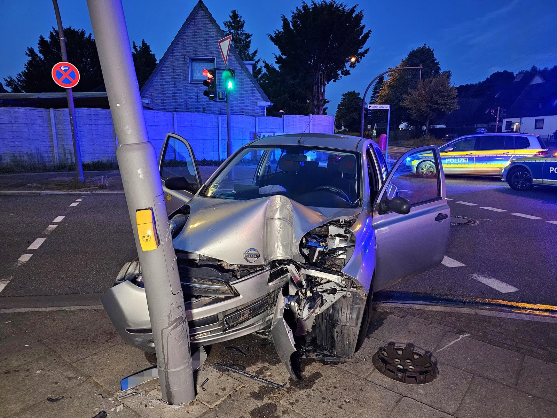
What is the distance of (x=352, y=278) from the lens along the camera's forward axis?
2.58 m

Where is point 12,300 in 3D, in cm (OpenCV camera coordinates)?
(-282, 97, 398)

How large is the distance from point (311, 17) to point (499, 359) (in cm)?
3829

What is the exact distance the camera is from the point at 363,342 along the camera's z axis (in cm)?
322

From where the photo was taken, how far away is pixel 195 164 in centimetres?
416

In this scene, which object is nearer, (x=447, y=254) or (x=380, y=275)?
(x=380, y=275)

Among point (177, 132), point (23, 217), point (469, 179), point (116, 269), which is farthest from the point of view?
point (177, 132)

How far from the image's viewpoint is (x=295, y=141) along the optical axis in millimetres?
4289

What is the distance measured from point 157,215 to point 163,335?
0.73 metres

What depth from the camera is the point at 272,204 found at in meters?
2.72

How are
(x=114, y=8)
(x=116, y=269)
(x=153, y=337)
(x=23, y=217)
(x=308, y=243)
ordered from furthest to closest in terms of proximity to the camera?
(x=23, y=217) > (x=116, y=269) > (x=308, y=243) > (x=153, y=337) > (x=114, y=8)

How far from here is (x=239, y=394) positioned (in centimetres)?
254

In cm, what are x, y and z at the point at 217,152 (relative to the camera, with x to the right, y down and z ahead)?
(-328, -304, 2019)

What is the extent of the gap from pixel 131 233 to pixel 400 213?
4978 millimetres

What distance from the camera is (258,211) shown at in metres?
2.74

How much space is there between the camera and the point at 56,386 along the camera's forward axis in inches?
101

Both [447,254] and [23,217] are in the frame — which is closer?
[447,254]

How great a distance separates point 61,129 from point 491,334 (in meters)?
17.5

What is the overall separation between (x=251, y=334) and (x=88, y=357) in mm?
1302

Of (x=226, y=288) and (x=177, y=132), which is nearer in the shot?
(x=226, y=288)

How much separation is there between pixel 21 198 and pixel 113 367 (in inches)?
351

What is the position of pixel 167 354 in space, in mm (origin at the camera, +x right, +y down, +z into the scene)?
(-684, 896, 2311)

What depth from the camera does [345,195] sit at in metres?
3.70
